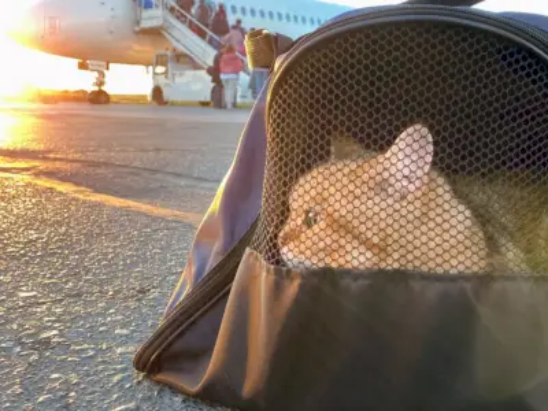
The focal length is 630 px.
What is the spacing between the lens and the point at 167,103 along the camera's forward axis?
47.6 feet

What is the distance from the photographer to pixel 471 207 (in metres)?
0.73

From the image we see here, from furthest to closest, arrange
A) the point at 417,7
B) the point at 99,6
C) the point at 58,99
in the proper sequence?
the point at 58,99, the point at 99,6, the point at 417,7

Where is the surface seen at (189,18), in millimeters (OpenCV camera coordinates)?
(-1791, -3982, 13469)

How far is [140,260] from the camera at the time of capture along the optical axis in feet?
4.01

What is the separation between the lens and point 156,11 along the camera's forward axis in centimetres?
1271

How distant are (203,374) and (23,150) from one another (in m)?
2.65

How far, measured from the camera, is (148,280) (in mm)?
1098

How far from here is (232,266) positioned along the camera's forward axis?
2.38 ft

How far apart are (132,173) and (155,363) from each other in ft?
5.89

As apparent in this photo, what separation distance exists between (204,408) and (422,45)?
444mm

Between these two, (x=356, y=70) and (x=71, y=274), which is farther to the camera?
(x=71, y=274)

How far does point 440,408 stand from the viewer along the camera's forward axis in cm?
61

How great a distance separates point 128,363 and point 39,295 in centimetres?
29

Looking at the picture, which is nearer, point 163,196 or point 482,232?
point 482,232

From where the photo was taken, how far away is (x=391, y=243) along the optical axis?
67 centimetres

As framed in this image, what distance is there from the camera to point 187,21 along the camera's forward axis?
13613mm

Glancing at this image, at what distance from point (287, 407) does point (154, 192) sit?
1467mm

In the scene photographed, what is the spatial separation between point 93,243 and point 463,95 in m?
0.91

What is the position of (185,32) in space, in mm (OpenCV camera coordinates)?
(-1816, -3568, 13025)

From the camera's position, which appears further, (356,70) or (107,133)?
(107,133)

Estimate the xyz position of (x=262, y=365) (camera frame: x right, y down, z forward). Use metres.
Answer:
(-0.01, 0.16, 0.63)

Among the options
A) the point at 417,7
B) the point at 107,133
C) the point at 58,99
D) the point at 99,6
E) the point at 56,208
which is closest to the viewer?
the point at 417,7
